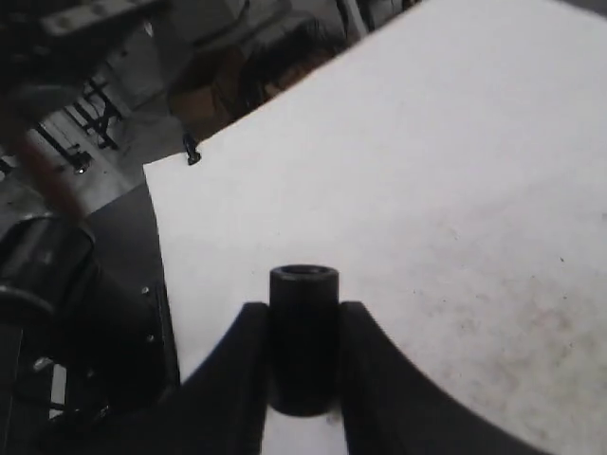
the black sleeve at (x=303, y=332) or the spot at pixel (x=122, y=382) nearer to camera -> the black sleeve at (x=303, y=332)
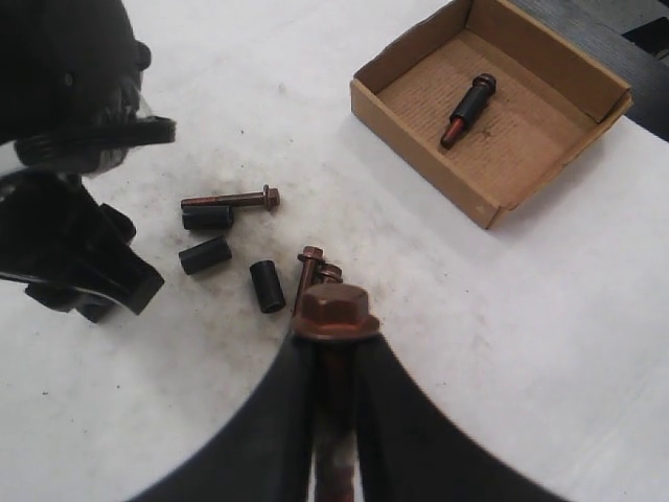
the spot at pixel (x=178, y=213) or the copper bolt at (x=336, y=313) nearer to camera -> the copper bolt at (x=336, y=313)
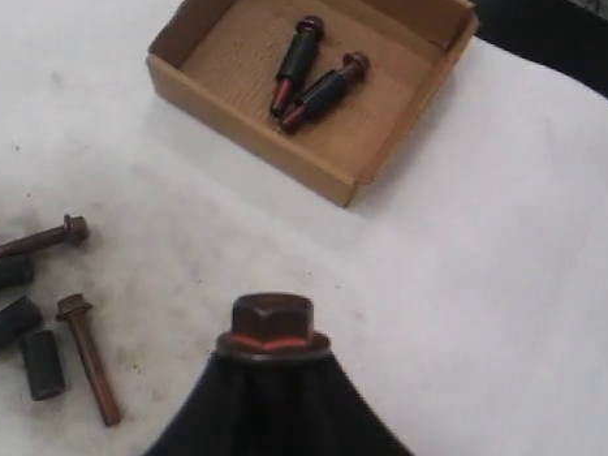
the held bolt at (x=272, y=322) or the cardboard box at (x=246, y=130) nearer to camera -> the held bolt
